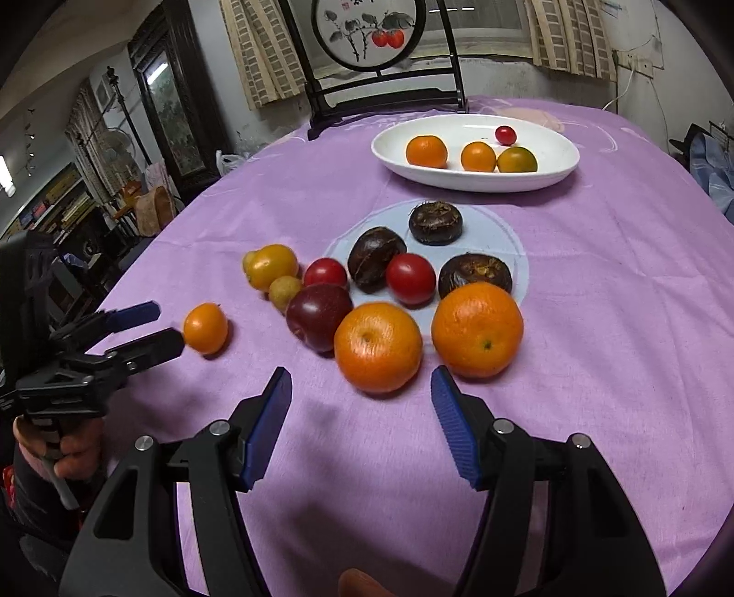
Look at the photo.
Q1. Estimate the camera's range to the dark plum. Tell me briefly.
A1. Roughly 14.7 cm.

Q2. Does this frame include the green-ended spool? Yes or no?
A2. No.

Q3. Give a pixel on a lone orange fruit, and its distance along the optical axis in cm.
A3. (205, 327), 17.4 cm

